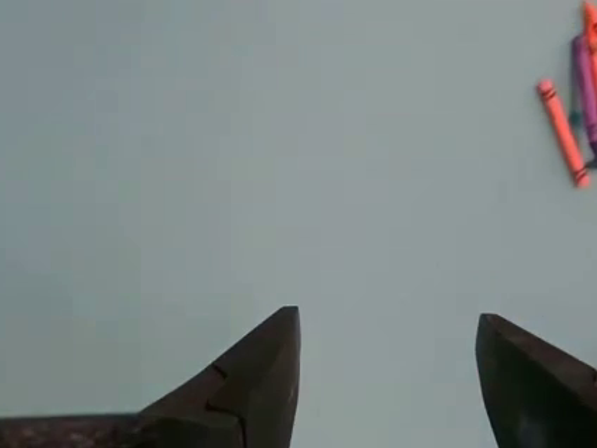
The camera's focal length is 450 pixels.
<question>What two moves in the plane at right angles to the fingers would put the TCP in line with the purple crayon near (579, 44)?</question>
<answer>Right: 6.3 inches, up: 3.4 inches.</answer>
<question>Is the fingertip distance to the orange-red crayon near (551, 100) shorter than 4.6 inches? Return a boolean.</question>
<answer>False</answer>
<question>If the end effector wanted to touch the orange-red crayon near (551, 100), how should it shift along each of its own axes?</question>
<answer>Right: 5.3 inches, up: 1.8 inches, forward: 9.6 inches.</answer>
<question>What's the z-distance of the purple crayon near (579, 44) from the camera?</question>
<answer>13.1 inches.</answer>
